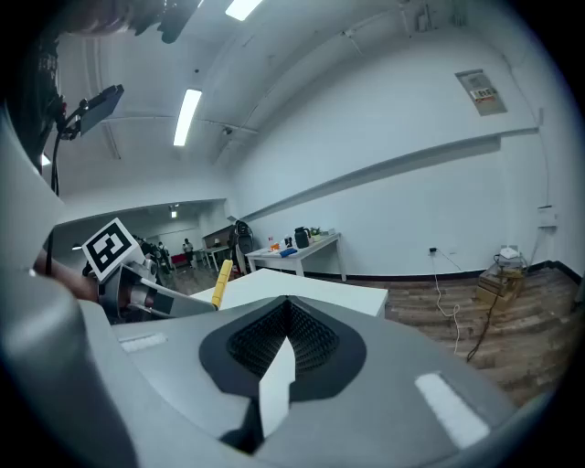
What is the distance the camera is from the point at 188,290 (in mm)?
2679

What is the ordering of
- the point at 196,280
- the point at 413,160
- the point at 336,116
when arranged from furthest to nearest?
the point at 196,280
the point at 336,116
the point at 413,160

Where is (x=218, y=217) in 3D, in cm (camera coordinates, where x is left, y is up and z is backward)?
(241.9, 46.3, -413.0)

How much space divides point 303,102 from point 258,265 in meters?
3.386

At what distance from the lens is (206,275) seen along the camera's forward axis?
3.531 metres

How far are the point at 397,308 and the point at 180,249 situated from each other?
21.946ft

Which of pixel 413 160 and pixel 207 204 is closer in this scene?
pixel 413 160

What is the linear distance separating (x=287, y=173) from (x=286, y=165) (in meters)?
0.125

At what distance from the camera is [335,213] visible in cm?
185.3

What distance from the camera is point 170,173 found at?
2586mm

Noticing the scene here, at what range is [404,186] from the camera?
1.216 metres

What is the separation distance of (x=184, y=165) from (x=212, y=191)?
1.024m

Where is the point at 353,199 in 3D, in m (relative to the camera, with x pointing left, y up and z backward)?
(-0.762, 0.401, -1.640)

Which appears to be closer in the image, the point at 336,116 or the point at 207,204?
the point at 336,116

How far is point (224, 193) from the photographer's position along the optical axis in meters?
3.497

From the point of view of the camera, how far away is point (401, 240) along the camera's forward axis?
4.428ft

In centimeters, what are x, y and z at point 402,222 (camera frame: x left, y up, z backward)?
(-122.8, 9.9, -130.9)

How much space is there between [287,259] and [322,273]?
3.684 ft

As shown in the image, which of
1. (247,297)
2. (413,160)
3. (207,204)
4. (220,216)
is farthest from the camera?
(207,204)

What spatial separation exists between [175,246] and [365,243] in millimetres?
6407

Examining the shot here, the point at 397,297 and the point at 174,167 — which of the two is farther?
the point at 174,167

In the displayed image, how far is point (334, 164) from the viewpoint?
1.631 meters

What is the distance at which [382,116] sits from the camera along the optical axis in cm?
108.3
